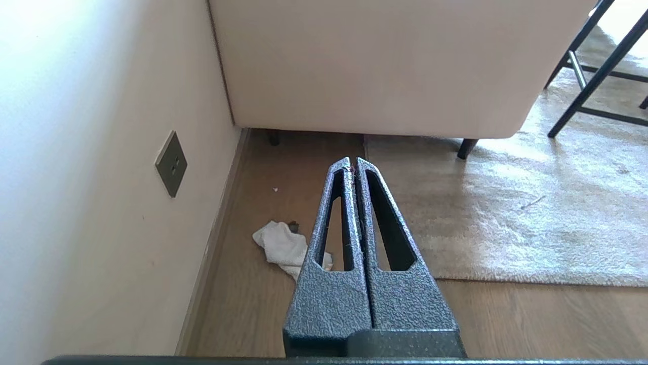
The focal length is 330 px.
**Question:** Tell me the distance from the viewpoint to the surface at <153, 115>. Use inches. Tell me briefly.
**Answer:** Seen from the camera, the surface at <153, 115> lies at a depth of 19.9 in.

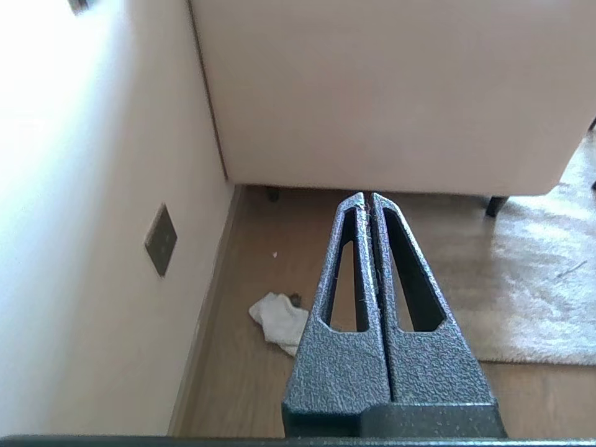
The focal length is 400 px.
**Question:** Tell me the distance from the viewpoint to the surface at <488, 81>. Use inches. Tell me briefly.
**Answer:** Seen from the camera, the surface at <488, 81> lies at a depth of 31.1 in.

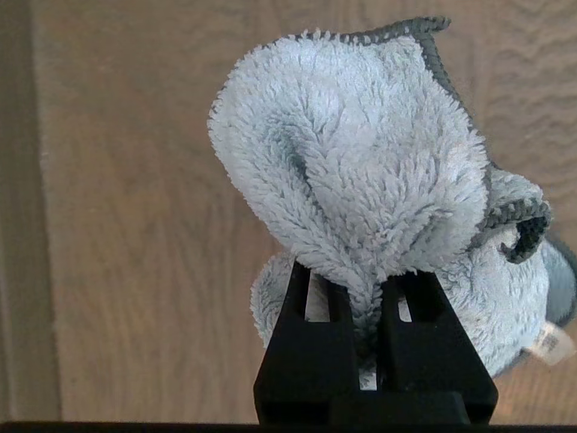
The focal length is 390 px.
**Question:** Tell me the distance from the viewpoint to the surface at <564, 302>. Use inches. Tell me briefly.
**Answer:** Seen from the camera, the surface at <564, 302> lies at a depth of 7.4 in.

